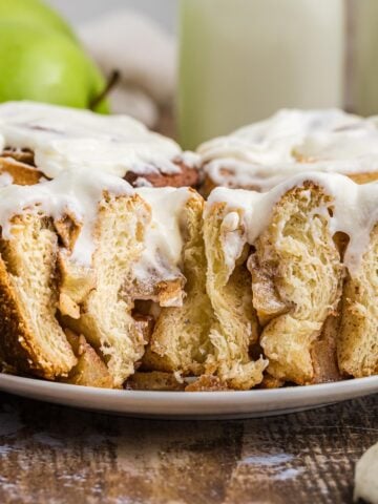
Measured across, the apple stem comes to 0.3 centimeters.
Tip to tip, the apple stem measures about 1.9 centimeters.
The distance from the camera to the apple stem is 62.2 centimeters.
